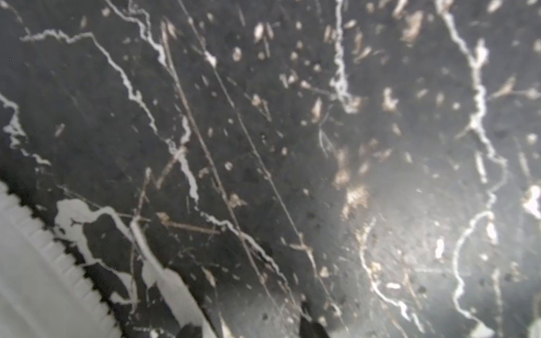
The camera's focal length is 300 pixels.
(1) What distance separates the spot at (190, 124) from the camera?
Solution: about 82 mm
(2) Depth estimate for the spot at (138, 270), please.
Solution: about 94 mm
(3) How far off is the spot at (5, 114) from the spot at (505, 106)?
Solution: about 137 mm
(4) Depth to the spot at (505, 106), please.
Solution: about 78 mm
(5) What's the range from the camera to the spot at (5, 114)?
Solution: about 82 mm
(6) So how far away from us is the spot at (445, 102) in this picture?
Solution: about 78 mm
(7) From this vantage point, how far off is the spot at (523, 81)?
Solution: about 77 mm
(8) In the actual world, the spot at (190, 124) is how far from the spot at (523, 81)?
Solution: about 85 mm
